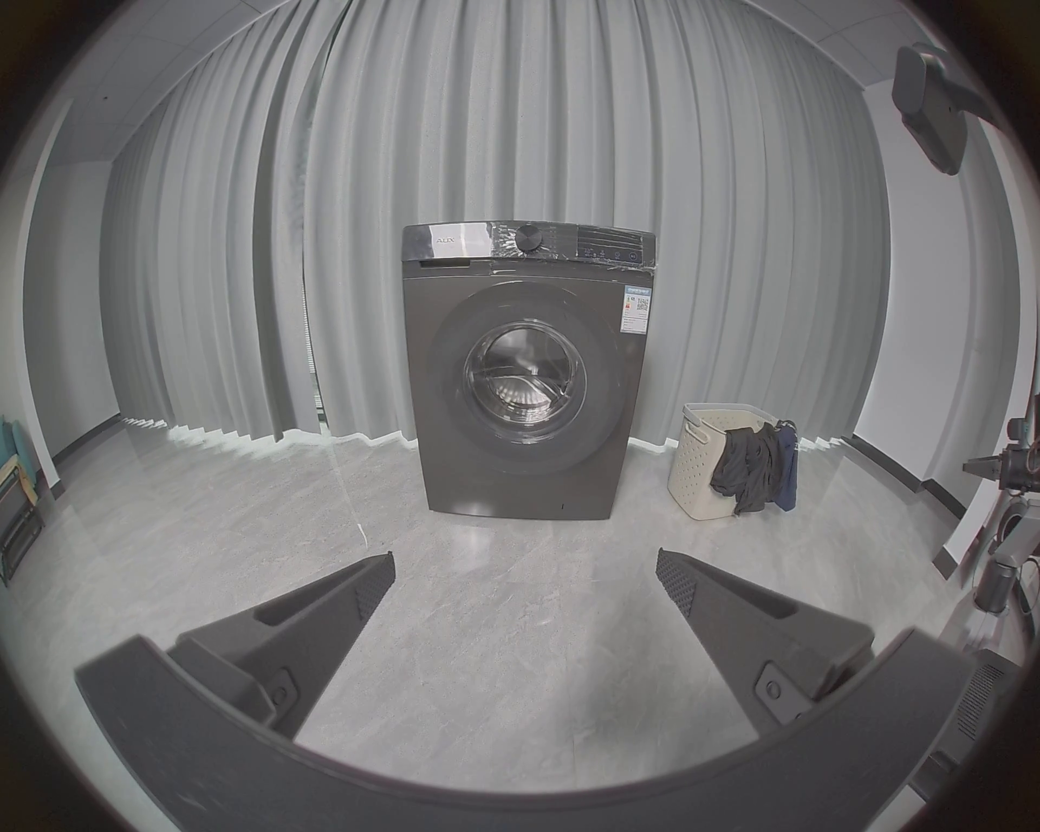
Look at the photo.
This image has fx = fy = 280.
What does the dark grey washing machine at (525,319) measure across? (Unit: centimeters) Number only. 57.5
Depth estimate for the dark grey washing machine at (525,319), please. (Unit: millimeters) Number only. 605
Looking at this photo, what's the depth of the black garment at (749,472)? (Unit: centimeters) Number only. 69.2
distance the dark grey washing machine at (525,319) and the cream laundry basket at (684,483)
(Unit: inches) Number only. 30.8
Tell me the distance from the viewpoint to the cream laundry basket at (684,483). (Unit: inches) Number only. 35.2
